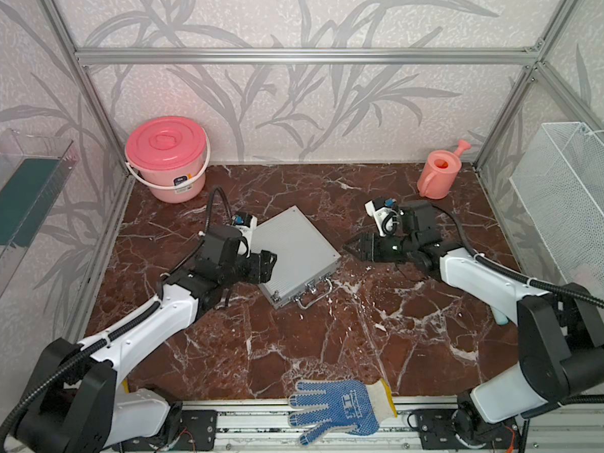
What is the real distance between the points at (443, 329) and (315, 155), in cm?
64.9
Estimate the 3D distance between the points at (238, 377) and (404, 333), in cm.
39.8
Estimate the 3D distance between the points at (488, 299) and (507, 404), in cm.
17.1
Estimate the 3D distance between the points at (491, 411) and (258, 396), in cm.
44.3
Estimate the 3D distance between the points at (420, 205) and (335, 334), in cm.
37.3
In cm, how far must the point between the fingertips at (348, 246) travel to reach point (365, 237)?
9.2
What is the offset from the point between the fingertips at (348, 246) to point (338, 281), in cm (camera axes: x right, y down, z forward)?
-1.4, 10.2, 7.2
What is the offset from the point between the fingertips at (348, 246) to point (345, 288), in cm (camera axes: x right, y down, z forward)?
0.2, 11.6, 6.0
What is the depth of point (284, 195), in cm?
115.6
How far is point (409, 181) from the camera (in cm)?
119.1
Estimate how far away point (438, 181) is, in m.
1.084
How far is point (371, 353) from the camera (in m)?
0.852
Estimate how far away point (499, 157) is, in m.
1.186
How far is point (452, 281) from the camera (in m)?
0.646
